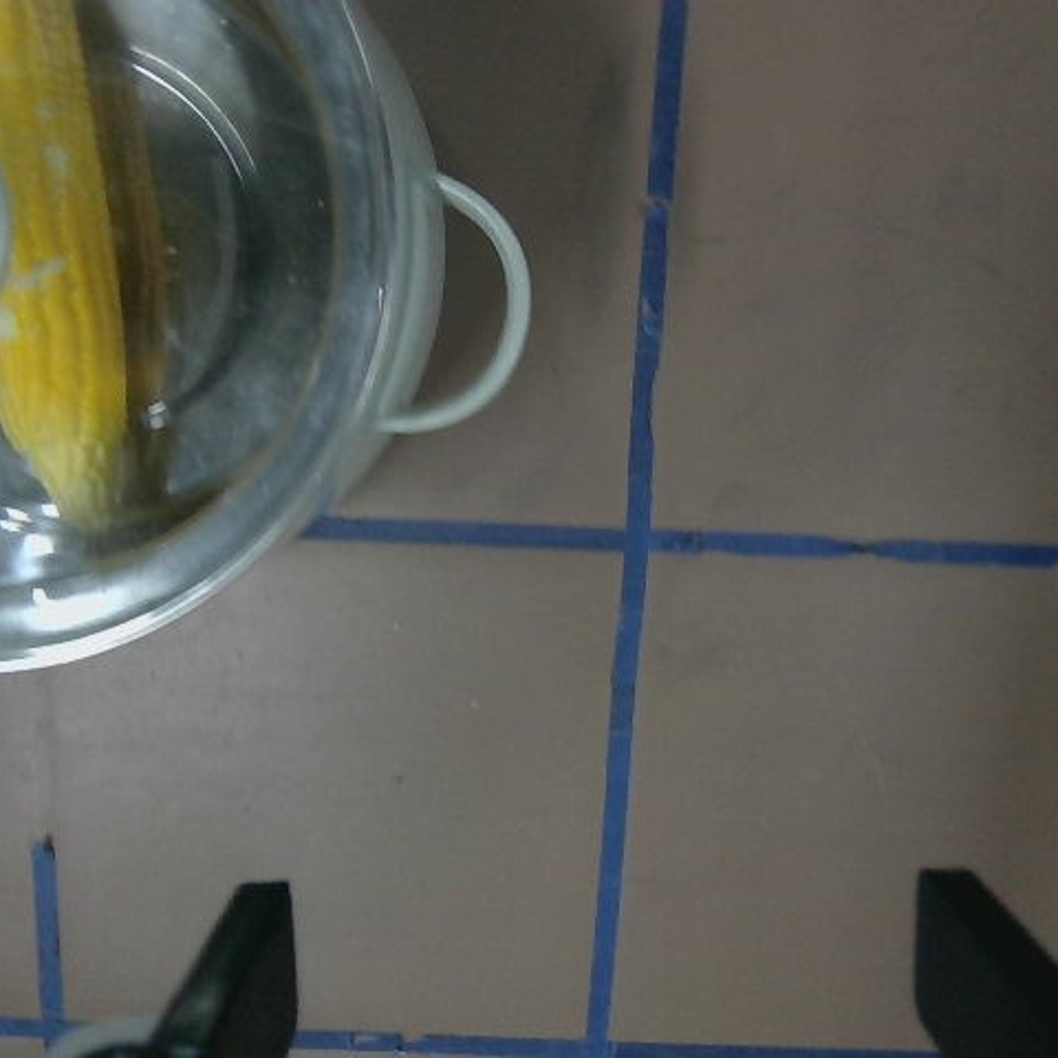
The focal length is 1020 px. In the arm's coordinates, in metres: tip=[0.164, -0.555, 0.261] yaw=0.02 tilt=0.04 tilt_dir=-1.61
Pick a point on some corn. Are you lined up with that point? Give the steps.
Corn: pixel (5, 56)
Spot straight below the gripper: (555, 583)
Error right in the picture ~ -0.158 m
Error up in the picture ~ 0.177 m
Picture right, in the arm's axes = (cos(yaw), sin(yaw)) = (cos(0.02), sin(0.02)) = (1.000, 0.020)
Picture up, in the arm's axes = (-sin(yaw), cos(yaw)) = (-0.020, 1.000)
Move = error right * picture right + error up * picture up = -0.158 * (1.000, 0.020) + 0.177 * (-0.020, 1.000) = (-0.162, 0.174) m
Goal = tip + move = (0.164, -0.555) + (-0.162, 0.174) = (0.002, -0.381) m
Length of the move = sqrt((-0.162)**2 + 0.174**2) = 0.238 m
Lined up (within 0.02 m)? 0.238 >= 0.02, so no
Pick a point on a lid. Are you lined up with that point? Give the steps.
Lid: pixel (104, 214)
Spot straight below the gripper: (555, 583)
Error right in the picture ~ -0.142 m
Error up in the picture ~ 0.137 m
Picture right, in the arm's axes = (cos(yaw), sin(yaw)) = (cos(0.02), sin(0.02)) = (1.000, 0.020)
Picture up, in the arm's axes = (-sin(yaw), cos(yaw)) = (-0.020, 1.000)
Move = error right * picture right + error up * picture up = -0.142 * (1.000, 0.020) + 0.137 * (-0.020, 1.000) = (-0.145, 0.134) m
Goal = tip + move = (0.164, -0.555) + (-0.145, 0.134) = (0.019, -0.421) m
Length of the move = sqrt((-0.145)**2 + 0.134**2) = 0.197 m
Lined up (within 0.02 m)? 0.197 >= 0.02, so no
